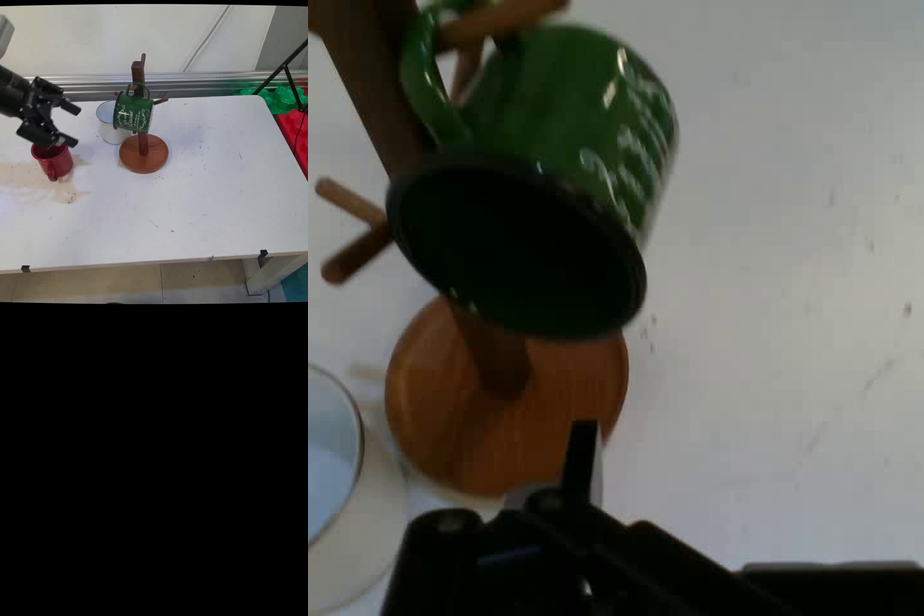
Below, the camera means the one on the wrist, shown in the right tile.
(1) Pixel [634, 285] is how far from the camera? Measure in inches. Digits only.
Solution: 10.3
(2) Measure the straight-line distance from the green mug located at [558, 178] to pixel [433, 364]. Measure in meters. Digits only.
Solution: 0.279
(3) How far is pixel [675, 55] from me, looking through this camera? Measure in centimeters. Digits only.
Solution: 62.4
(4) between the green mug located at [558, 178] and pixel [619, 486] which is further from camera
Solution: pixel [619, 486]
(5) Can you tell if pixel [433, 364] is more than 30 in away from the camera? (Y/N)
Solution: N
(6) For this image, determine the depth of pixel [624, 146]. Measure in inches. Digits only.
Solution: 10.1
